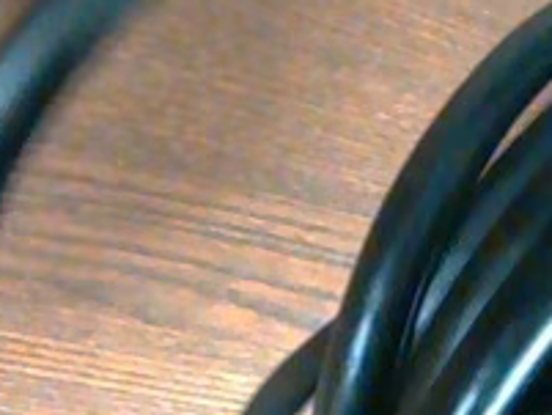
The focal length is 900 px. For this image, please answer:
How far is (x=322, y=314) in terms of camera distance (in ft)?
0.924

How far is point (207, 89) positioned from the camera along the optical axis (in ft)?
0.879

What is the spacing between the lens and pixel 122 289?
26.3 cm

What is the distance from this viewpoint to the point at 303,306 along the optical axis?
280mm

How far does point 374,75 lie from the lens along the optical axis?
285 millimetres

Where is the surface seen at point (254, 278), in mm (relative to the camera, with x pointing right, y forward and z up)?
(-6, 276, -21)

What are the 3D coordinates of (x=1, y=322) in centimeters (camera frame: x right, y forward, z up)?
(-7.3, 25.4, -3.1)

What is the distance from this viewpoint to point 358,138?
11.17 inches

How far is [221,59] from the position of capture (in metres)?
0.269

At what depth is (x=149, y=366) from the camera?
0.267 m

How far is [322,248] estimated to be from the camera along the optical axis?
0.281 metres

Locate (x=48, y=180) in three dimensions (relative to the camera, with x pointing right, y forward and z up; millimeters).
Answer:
(-62, 255, 8)
